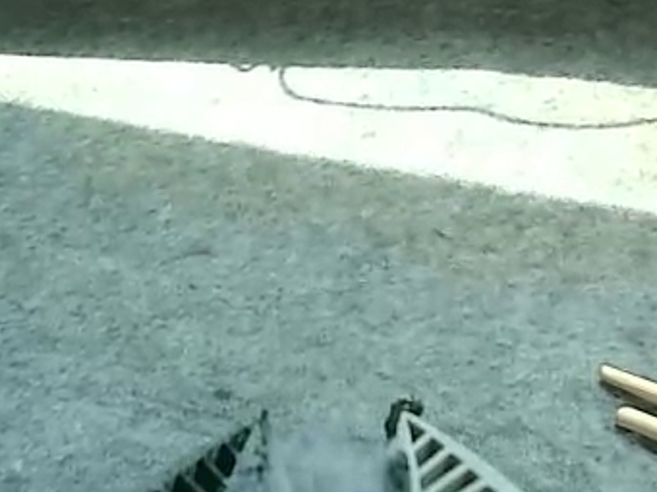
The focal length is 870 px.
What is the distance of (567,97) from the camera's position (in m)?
0.35

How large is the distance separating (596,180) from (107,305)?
17.5 cm

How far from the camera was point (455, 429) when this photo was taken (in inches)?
9.43

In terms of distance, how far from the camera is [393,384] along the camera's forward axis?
0.832 feet

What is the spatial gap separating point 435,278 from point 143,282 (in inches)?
3.89

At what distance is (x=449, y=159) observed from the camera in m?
0.33

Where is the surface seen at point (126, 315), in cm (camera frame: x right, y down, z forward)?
(-6.7, 2.3, 28.5)

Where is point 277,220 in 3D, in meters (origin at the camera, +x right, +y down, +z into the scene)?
(-0.018, -0.009, 0.313)

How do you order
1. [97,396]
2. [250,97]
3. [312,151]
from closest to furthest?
[97,396] < [312,151] < [250,97]

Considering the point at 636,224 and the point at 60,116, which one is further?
the point at 60,116

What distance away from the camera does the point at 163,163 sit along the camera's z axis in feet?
1.14

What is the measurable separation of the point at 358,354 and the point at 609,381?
2.83 inches

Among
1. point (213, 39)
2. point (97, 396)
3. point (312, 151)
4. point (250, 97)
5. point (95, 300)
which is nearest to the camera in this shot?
point (97, 396)

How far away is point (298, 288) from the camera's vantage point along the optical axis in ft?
0.94

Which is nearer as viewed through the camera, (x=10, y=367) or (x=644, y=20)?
(x=10, y=367)

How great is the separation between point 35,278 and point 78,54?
152 mm

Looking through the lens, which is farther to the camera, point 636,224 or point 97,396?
point 636,224

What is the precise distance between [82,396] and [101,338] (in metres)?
0.02

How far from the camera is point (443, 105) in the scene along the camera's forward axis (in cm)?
35.4

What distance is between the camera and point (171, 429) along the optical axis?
249 mm

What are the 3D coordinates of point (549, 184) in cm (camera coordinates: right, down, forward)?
(7.8, -2.2, 31.2)

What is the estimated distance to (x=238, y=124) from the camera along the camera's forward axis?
360 millimetres
